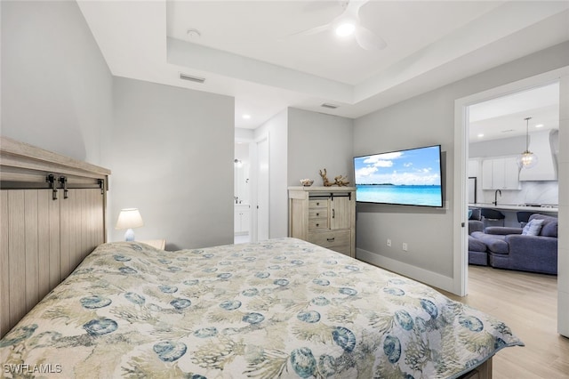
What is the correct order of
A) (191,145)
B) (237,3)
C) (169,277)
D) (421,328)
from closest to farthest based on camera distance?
(421,328), (169,277), (237,3), (191,145)

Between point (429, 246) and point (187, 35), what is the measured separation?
376 centimetres

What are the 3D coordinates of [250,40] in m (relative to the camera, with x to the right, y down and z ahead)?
(-0.35, -1.54, 2.50)

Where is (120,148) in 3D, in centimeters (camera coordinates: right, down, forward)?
(-185, -47, 273)

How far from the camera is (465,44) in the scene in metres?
2.26

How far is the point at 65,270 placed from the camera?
1172 millimetres

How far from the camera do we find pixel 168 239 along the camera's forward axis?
296 cm

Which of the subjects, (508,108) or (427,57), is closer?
(427,57)

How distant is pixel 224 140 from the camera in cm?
329

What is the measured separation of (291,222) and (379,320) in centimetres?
279

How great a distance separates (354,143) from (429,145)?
4.55 ft

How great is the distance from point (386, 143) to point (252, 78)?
2252 millimetres

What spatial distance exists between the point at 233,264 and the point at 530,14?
2.94 metres

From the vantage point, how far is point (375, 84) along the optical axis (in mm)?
3248

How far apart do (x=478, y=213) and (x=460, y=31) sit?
4.85 m

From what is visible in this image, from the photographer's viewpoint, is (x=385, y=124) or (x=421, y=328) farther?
(x=385, y=124)

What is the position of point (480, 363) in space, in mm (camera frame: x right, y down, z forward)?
(861, 764, 1064)

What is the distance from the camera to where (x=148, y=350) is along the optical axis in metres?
0.73

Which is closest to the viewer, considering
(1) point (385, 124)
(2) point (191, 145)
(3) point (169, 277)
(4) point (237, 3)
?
(3) point (169, 277)

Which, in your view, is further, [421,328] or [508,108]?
[508,108]

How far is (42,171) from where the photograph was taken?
3.26 feet

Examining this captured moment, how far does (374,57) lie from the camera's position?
2822 mm

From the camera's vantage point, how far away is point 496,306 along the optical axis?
260cm
